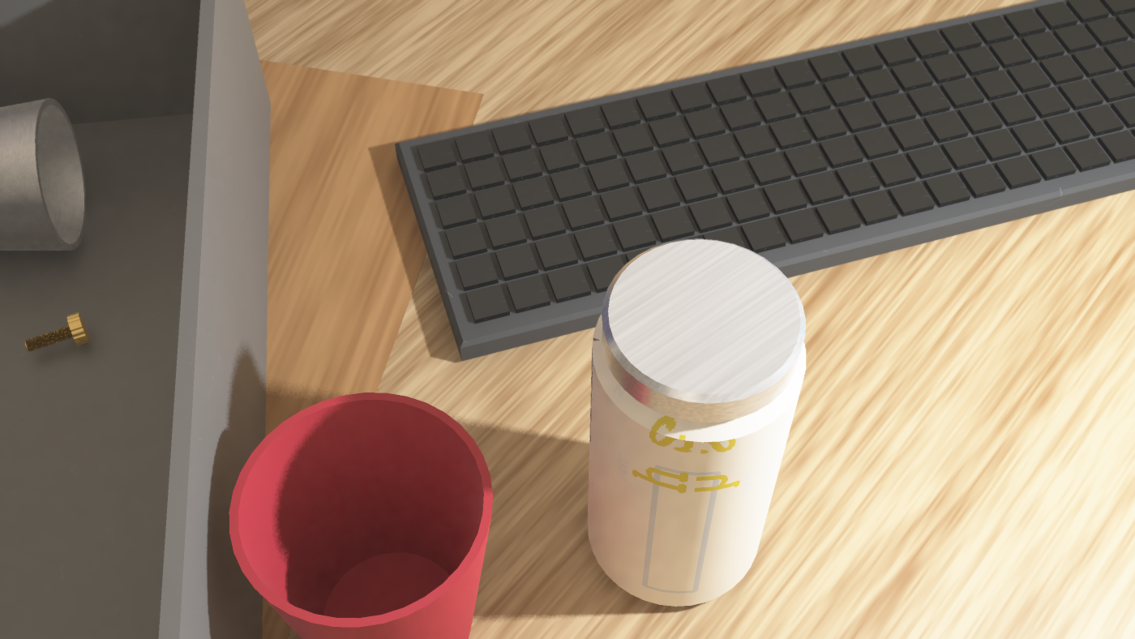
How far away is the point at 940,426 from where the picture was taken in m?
0.554

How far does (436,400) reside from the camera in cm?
56.2

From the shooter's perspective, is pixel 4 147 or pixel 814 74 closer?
pixel 4 147

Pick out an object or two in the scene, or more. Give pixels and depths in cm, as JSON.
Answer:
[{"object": "keyboard", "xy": [777, 162], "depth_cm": 62.2}, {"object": "cup", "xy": [366, 520], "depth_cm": 49.5}]

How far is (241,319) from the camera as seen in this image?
52.2 centimetres

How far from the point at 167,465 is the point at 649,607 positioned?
0.210 m

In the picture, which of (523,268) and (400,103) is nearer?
(523,268)

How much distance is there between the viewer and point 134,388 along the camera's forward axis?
56.2 centimetres

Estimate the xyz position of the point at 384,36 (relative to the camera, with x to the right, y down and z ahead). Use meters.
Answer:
(-0.100, -0.155, 0.701)

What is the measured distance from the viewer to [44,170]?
617 mm

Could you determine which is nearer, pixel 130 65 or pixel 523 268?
pixel 523 268

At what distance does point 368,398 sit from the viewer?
447 millimetres

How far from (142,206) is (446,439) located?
0.855 feet

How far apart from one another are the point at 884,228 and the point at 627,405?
247mm

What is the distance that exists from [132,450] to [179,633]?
189 mm

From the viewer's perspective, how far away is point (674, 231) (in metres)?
0.596

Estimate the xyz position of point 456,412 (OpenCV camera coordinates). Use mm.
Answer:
(-49, 41, 558)

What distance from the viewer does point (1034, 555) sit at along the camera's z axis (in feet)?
1.700
